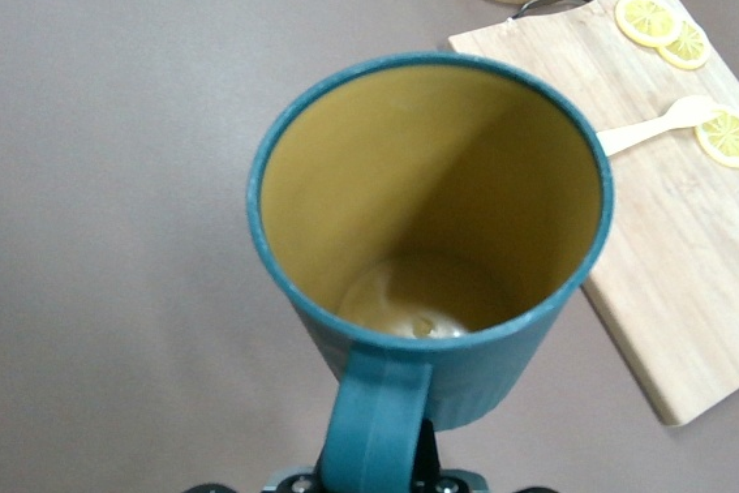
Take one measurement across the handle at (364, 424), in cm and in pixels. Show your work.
Real span ≈ 1.9 cm
Edges: (331, 418), (419, 434)
Span in the image = √((419 - 331)² + (434 - 418)²) = 89 px
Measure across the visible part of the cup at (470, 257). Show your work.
Real span ≈ 7.4 cm
Edges: (295, 308), (610, 217)
Span in the image = √((610 - 295)² + (308 - 217)²) = 328 px
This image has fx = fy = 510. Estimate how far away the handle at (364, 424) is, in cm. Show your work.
Depth = focal length × real span / span in the image = 510 × 1.9 / 89 = 10.9 cm
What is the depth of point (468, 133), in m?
0.148
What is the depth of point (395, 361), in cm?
10.3
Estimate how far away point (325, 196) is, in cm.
14.8
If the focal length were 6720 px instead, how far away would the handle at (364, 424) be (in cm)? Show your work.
Depth = focal length × real span / span in the image = 6720 × 1.9 / 89 = 143.5 cm
